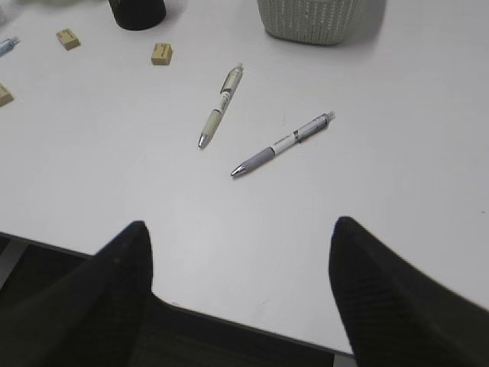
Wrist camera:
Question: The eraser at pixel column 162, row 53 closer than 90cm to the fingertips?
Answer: Yes.

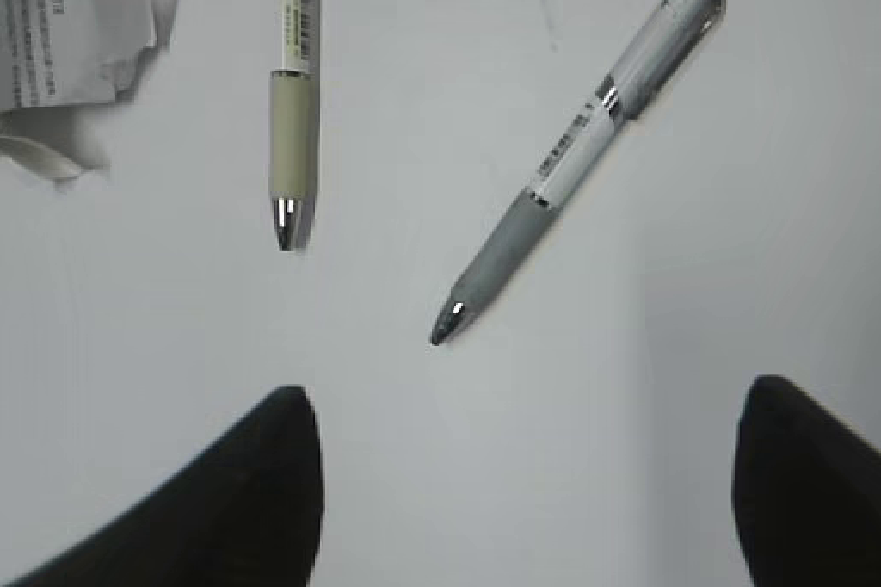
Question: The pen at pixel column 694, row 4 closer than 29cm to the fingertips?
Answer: Yes.

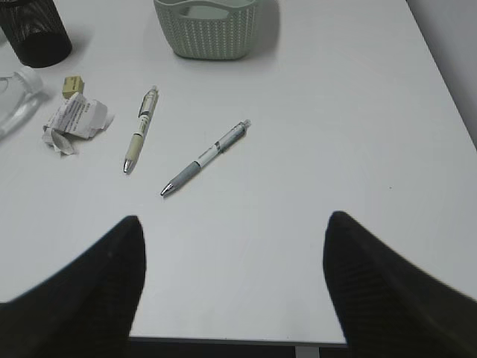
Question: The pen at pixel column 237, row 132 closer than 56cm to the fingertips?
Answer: Yes.

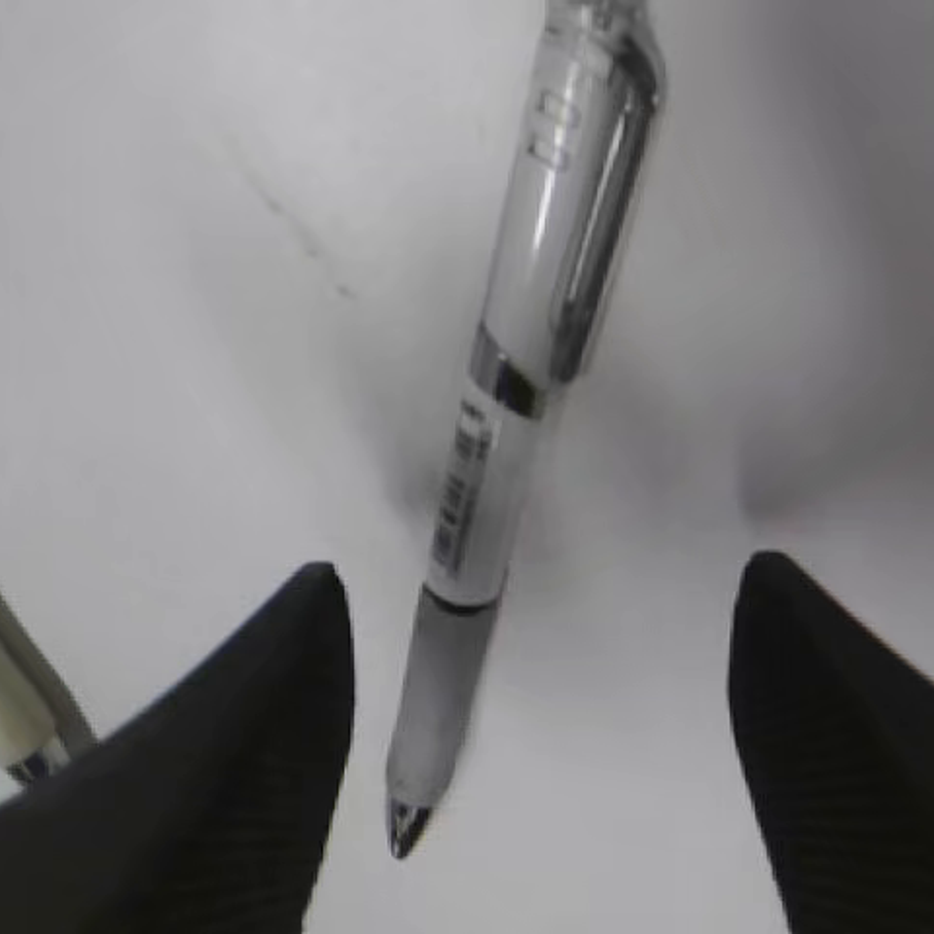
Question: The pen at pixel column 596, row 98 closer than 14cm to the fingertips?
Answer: Yes.

